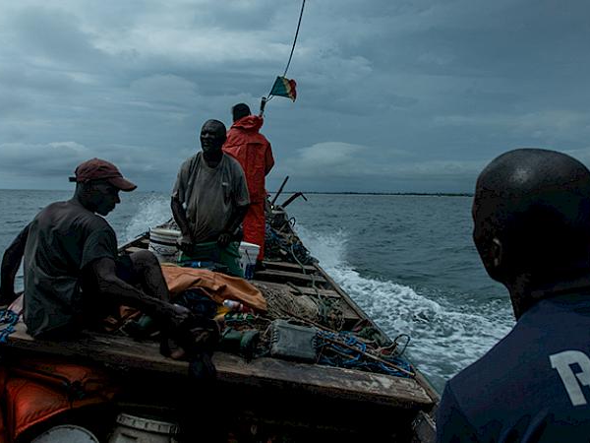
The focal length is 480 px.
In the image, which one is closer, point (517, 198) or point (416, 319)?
point (517, 198)

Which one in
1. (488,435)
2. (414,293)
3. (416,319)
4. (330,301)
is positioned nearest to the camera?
(488,435)

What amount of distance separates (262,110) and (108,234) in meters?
5.17

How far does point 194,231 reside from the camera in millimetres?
4777

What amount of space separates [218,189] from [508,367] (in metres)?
3.93

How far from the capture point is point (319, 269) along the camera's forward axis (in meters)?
7.54

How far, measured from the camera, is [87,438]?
100 inches

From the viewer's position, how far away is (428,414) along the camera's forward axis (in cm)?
276

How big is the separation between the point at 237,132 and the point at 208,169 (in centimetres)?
180

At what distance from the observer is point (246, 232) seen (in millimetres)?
6340

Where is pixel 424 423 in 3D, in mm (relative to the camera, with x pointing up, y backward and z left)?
(-1139, -2694, -730)

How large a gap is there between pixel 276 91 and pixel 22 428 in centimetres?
628

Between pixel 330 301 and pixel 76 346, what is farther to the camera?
pixel 330 301

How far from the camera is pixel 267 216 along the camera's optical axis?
11.0 metres

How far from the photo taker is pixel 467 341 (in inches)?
303

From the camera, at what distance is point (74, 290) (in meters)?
2.87

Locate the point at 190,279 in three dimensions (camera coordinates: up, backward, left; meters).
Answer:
(-0.43, -3.66, 0.78)

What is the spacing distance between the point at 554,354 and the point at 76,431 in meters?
2.47

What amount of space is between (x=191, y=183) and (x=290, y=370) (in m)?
2.40

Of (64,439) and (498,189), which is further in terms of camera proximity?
(64,439)

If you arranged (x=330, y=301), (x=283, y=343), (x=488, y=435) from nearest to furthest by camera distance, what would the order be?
1. (x=488, y=435)
2. (x=283, y=343)
3. (x=330, y=301)

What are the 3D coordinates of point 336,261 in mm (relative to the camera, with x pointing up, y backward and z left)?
(-1251, -15141, -1320)

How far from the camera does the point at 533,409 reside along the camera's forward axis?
35.6 inches
